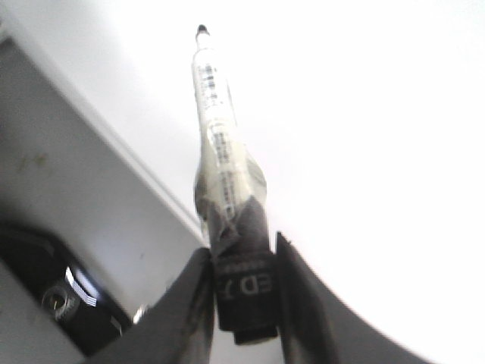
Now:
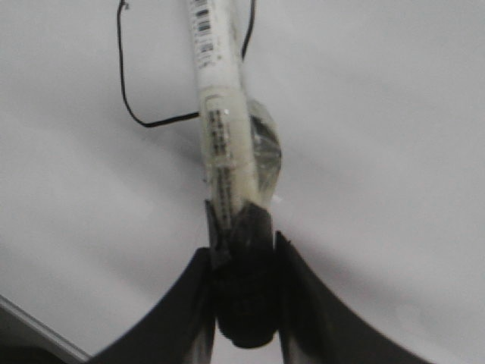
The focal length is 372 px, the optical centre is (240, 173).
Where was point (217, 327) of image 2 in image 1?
on the gripper
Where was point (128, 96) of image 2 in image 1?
out of view
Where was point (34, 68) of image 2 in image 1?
out of view
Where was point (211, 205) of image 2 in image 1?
moved
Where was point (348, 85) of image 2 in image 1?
out of view
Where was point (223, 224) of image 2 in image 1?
moved
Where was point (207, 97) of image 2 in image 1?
moved
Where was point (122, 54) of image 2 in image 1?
out of view
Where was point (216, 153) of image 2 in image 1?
moved
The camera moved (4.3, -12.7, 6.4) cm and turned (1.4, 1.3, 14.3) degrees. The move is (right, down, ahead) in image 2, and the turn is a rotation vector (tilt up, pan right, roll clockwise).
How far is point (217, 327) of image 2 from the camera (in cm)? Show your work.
Same point in image 1: it moves with the camera, so can't triangulate
Depth by eye ≈ 7.2 cm
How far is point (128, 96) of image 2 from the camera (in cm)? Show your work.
Same point in image 1: out of view, so can't triangulate
Depth by eye ≈ 17.7 cm
